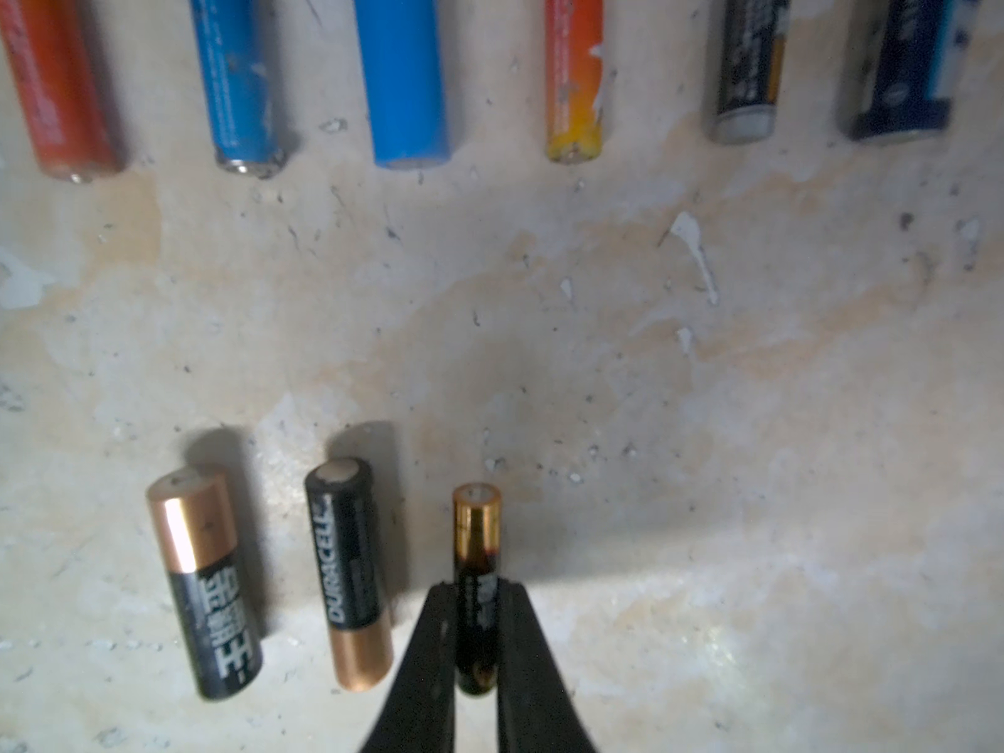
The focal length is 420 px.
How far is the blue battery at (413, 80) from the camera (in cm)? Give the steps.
Actual size ≈ 1.3 cm
Edge pixels: (366, 86), (441, 78)
Size in pixels = √((441 - 366)² + (86 - 78)²) = 75 px
Distance = focal length · actual size / size in pixels = 420 · 1.3 / 75 = 7.3 cm
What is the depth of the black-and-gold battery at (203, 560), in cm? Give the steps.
Actual size ≈ 4.8 cm
Edge pixels: (182, 468), (235, 692)
Size in pixels = √((235 - 182)² + (692 - 468)²) = 230 px
Distance = focal length · actual size / size in pixels = 420 · 4.8 / 230 = 8.8 cm
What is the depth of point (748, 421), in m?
0.101
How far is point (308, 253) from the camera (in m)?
0.085
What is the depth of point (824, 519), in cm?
10.9
